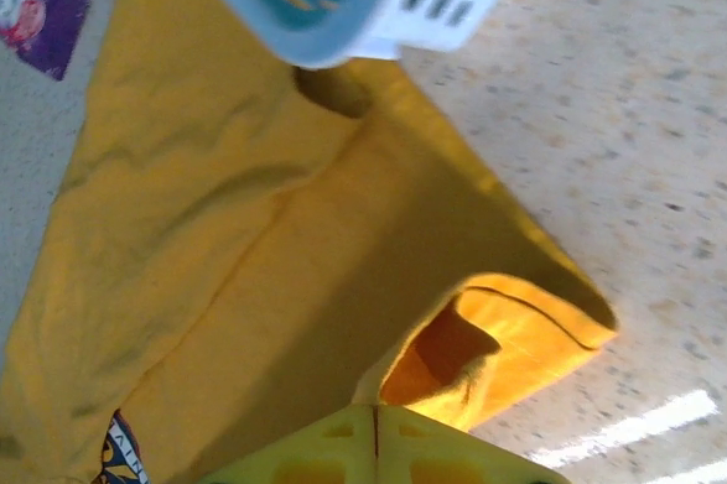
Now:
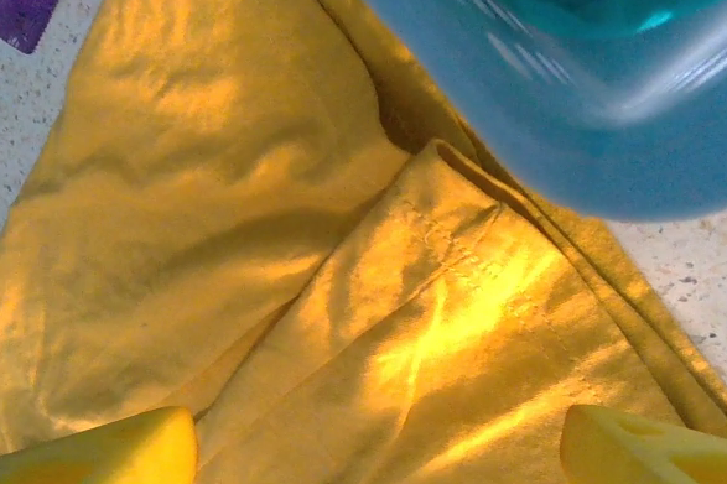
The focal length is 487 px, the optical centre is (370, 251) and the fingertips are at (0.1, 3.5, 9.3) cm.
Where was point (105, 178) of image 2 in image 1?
[118, 167]
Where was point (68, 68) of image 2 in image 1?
[86, 86]
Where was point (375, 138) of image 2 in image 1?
[294, 95]
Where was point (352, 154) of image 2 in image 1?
[282, 111]
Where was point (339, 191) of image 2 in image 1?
[278, 143]
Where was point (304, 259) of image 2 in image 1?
[258, 199]
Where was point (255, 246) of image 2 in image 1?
[224, 197]
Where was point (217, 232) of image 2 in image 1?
[201, 196]
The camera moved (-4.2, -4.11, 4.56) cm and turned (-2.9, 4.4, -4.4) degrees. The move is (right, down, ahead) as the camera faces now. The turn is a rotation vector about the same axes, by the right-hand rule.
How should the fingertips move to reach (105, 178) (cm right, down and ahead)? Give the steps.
In image 1: (118, 167)
Lens distortion: small
Without the rotation = (118, 167) rotated by (2.9, -4.4, 4.4) degrees = (74, 115)
Shift in y = 115 - 178 = -63 px
Pixels from centre = 115 - 251 = -136 px
Depth = (focal length · move down - pixels from centre · move ahead) / shift = (487 · (-4.11) - (-136) · 4.56) / (-63) = (-2001.57 - (-620.16)) / (-63) = -1381.41 / (-63) = 21.9 cm
Right of the camera ≈ -12.1 cm
Down from the camera ≈ -3.3 cm
From the fingertips = (right, down, depth) - fingertips = (-12.1, -3.3, 21.9) - (0.1, 3.5, 9.3) = (-12.2, -6.8, 12.6) cm
Between the fingers? no
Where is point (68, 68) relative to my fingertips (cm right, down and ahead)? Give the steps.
In image 1: (86, 86)
Lens distortion: small
Without the rotation = (86, 86) rotated by (2.9, -4.4, 4.4) degrees = (43, 24)
Shift in y = 24 - 68 = -44 px
Pixels from centre = 24 - 251 = -227 px
Depth = (focal length · move down - pixels from centre · move ahead) / shift = (487 · (-4.11) - (-227) · 4.56) / (-44) = (-2001.57 - (-1035.12)) / (-44) = -966.45 / (-44) = 22.0 cm
Right of the camera ≈ -13.8 cm
Down from the camera ≈ -8.4 cm
From the fingertips = (right, down, depth) - fingertips = (-13.8, -8.4, 22.0) - (0.1, 3.5, 9.3) = (-13.9, -11.9, 12.7) cm
Between the fingers? no
